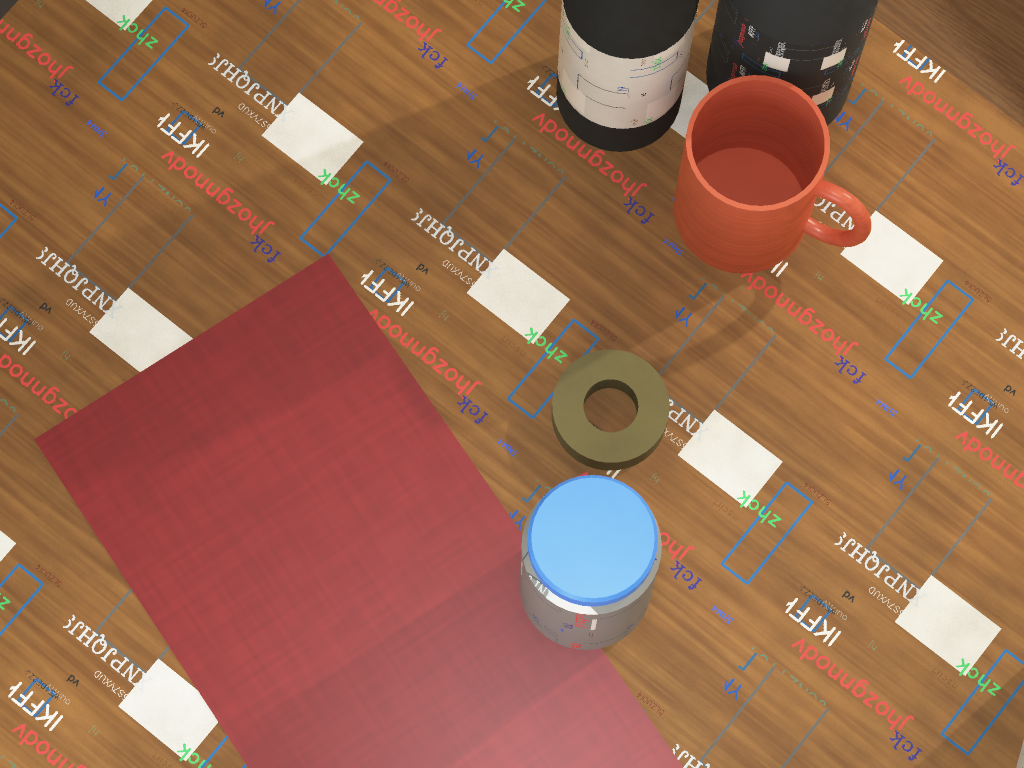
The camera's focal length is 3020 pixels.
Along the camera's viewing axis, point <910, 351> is 1.79 m out.
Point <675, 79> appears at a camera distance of 1.74 m.
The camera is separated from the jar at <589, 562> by 1.62 m.
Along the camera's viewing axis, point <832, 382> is 1.78 m out.
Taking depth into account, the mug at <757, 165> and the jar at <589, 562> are 0.32 m apart.
